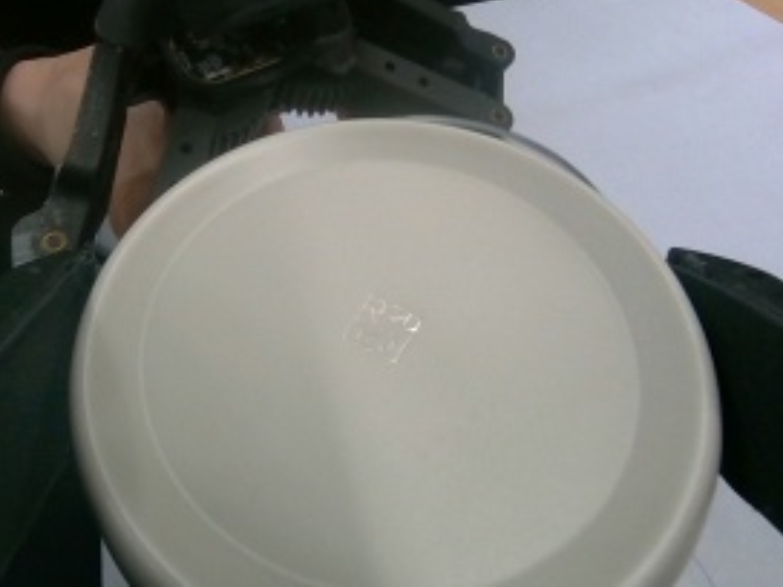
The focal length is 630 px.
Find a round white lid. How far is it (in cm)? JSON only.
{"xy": [398, 398], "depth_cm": 7.4}
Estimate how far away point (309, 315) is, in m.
0.080
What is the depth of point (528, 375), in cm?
7.6
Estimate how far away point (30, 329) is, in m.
0.072
